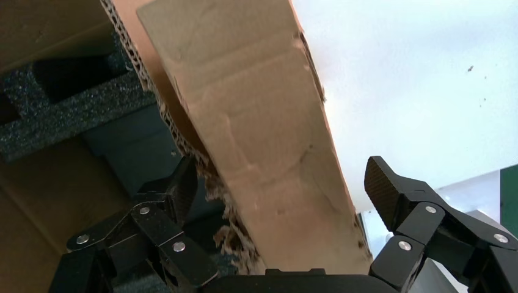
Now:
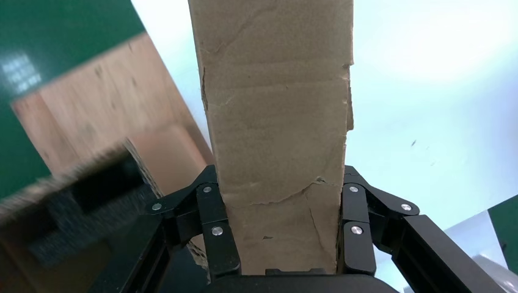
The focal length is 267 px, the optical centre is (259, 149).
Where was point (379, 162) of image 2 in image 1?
[418, 89]
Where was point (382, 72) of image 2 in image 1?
out of view
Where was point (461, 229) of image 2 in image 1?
[467, 182]
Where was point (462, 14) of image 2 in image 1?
out of view
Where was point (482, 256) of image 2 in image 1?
[479, 211]
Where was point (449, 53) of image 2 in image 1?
out of view
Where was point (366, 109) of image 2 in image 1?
[420, 14]
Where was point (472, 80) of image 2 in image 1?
out of view
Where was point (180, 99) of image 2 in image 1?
out of view
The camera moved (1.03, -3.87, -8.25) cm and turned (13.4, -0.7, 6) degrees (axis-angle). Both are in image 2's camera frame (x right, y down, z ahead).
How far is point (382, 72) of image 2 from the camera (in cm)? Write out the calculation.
In image 1: out of view, so can't triangulate
Depth by eye ≈ 40.6 cm
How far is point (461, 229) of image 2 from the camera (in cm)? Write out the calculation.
In image 1: (467, 182)
Lens distortion: small
Corrected for the turn = (467, 182) rotated by (-13.4, 0.7, -6) degrees = (489, 225)
Parallax in x = 489 - 461 = 28 px
Pixels from centre = 489 - 259 = 230 px
Depth = (focal length × move right - pixels from centre × move ahead) / parallax = (267 × 1.03 - 230 × (-8.25)) / 28 = (275.01 - (-1897.5)) / 28 = 2172.51 / 28 = 77.6 cm
